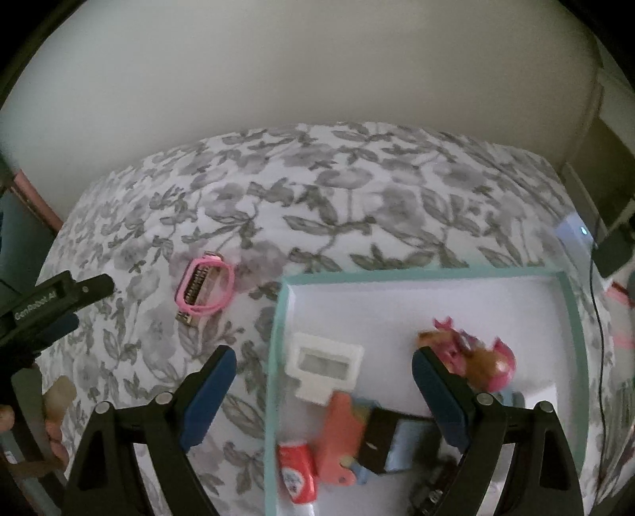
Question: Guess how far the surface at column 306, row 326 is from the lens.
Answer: That's 20.6 cm.

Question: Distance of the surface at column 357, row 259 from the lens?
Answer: Maybe 23.0 cm.

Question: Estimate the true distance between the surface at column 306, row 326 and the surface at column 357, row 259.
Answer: About 8.0 cm.

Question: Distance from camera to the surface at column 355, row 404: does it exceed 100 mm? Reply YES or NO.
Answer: YES

